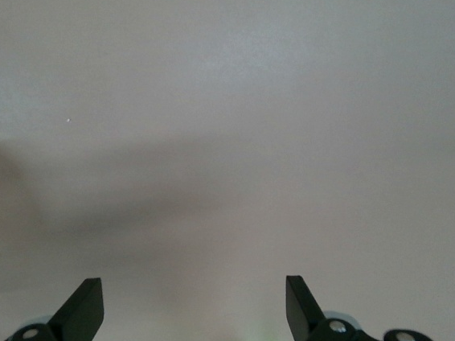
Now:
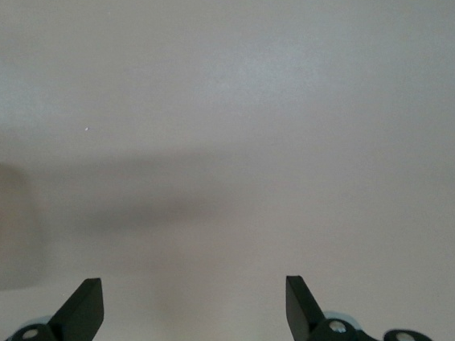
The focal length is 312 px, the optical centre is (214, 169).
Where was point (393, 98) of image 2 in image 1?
[383, 65]
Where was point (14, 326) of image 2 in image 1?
[13, 326]
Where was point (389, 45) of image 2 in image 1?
[377, 9]
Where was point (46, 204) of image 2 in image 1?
[33, 202]
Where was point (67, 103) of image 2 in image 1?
[45, 94]
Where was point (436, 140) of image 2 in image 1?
[428, 105]
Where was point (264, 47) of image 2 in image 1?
[247, 20]
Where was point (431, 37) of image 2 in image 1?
out of view
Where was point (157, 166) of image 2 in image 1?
[146, 153]
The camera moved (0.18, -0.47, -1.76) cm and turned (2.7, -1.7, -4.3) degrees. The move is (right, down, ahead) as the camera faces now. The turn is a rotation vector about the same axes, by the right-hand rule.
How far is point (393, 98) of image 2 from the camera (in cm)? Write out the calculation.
Match in image 1: (383, 65)
Lens distortion: small
Without the rotation = (383, 65) rotated by (-2.7, 1.7, 4.3) degrees = (400, 93)
Parallax in x = 400 - 393 = 7 px, too small to triangulate
Depth by eye ≈ 54.0 cm
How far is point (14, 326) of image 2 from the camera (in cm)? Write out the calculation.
Match in image 1: (13, 326)
Lens distortion: small
Without the rotation = (13, 326) rotated by (-2.7, 1.7, 4.3) degrees = (10, 326)
Parallax in x = 10 - 14 = -4 px, too small to triangulate
Depth by eye ≈ 64.1 cm
